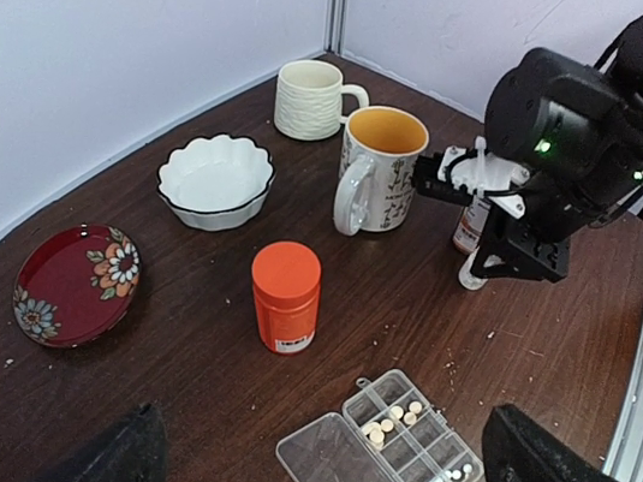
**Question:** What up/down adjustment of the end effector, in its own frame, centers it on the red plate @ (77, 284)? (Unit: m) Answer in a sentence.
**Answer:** The up/down move of the end effector in its own frame that lines it up with the red plate @ (77, 284) is 0.130 metres down.

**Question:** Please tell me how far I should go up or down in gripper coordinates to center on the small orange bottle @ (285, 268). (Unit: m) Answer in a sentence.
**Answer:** In the gripper's frame, the vertical correction needed to align with the small orange bottle @ (285, 268) is 0.066 metres down.

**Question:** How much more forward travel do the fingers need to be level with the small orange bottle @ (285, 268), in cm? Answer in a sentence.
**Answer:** The forward distance from the fingertips along the gripper's pointing direction to the small orange bottle @ (285, 268) is 19.5 centimetres.

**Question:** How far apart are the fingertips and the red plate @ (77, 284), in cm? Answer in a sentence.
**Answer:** The separation between the fingertips and the red plate @ (77, 284) measures 39.3 centimetres.

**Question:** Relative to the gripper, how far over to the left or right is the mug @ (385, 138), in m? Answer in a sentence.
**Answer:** In the left-right direction, the mug @ (385, 138) is displaced from the claw by 0.066 metres right.

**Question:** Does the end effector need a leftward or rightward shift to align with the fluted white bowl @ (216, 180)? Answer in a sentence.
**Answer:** Relative to the end effector, the fluted white bowl @ (216, 180) falls on the left.

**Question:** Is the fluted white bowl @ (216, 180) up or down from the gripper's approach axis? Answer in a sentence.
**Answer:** In the gripper's own frame, pointing straight at the fluted white bowl @ (216, 180) requires the gripper to move down.

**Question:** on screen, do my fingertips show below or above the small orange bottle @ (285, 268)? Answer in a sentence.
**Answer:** In the image, the fingertips are below the small orange bottle @ (285, 268).

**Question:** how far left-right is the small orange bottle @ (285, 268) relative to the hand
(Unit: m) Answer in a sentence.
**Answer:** The sideways correction needed to align the end effector with the small orange bottle @ (285, 268) is 0.031 metres left.

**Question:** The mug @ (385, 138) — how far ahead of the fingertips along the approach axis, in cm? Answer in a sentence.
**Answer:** Looking down the gripper's axis, the fingertips are behind the mug @ (385, 138) by 38.8 centimetres.

